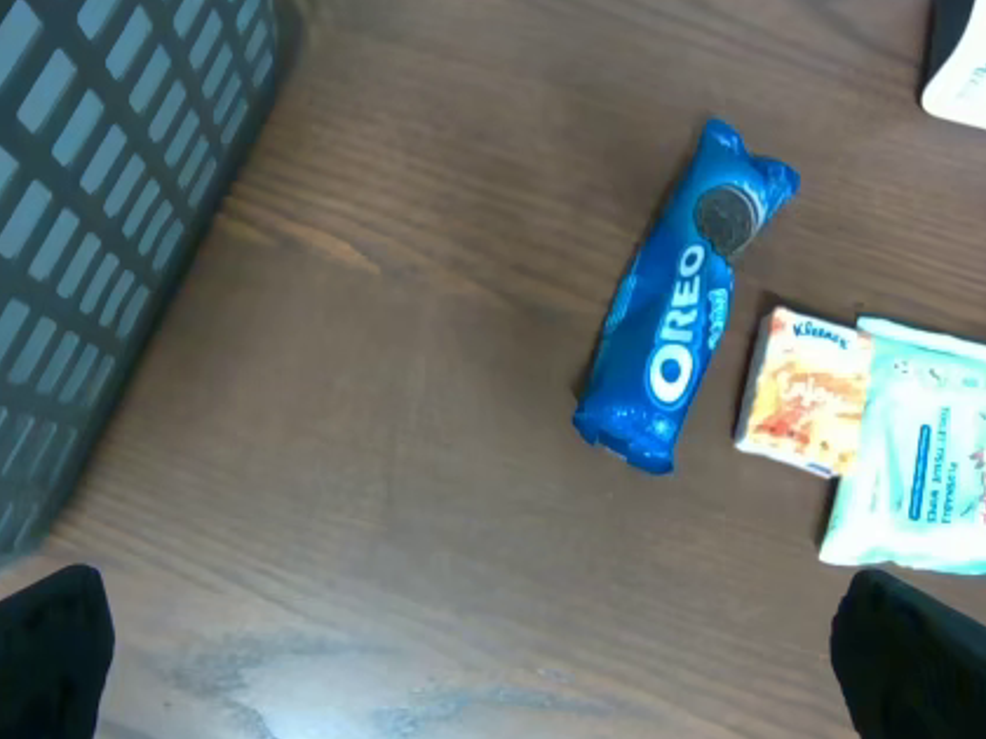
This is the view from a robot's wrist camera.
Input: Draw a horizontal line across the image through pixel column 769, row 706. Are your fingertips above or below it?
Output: above
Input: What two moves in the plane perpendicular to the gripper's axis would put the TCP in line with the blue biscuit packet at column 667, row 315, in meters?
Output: 0.100 right and 0.085 down
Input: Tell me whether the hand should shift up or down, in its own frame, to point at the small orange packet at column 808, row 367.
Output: down
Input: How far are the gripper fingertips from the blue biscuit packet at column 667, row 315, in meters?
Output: 0.306
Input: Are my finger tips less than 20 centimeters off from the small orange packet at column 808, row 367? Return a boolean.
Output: false
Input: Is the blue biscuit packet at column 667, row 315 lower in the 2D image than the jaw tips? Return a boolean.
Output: false
